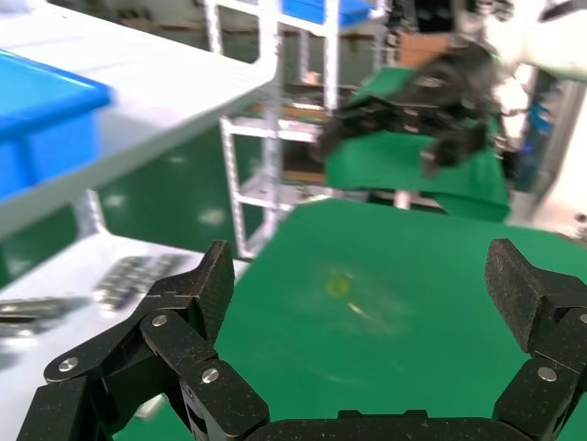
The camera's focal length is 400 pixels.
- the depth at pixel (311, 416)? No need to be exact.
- 45 cm
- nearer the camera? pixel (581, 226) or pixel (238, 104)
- Pixel (238, 104)
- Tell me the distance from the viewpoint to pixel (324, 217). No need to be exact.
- 85 cm
